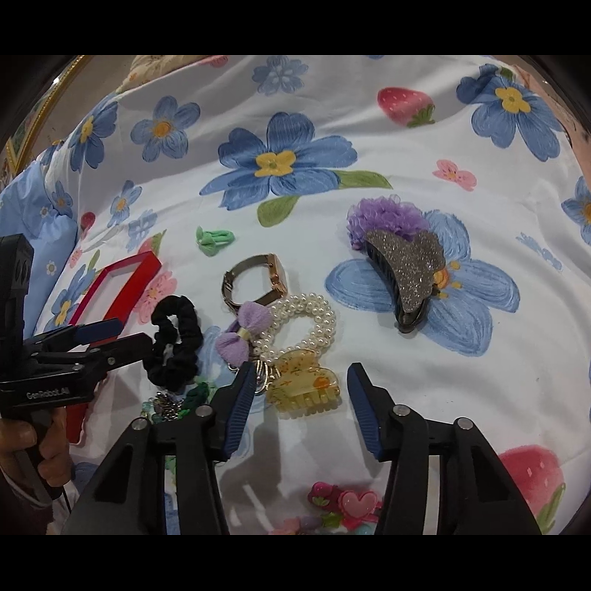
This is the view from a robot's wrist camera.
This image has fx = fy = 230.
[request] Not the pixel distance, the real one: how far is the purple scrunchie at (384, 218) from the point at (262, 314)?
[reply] Around 14 cm.
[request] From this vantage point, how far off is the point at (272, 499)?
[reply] Around 10 cm.
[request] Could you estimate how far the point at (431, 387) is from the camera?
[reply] Around 12 cm.
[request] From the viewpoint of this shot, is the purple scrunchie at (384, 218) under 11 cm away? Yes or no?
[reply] No.
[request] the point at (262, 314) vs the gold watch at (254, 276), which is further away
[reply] The gold watch at (254, 276).
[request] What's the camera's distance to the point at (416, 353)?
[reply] Around 14 cm.
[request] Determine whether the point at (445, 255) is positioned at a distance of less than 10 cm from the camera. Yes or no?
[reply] No.
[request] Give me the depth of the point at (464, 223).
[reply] Around 20 cm.
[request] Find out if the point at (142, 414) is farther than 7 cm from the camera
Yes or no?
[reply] Yes.
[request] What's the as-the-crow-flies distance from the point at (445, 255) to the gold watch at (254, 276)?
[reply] Around 19 cm.
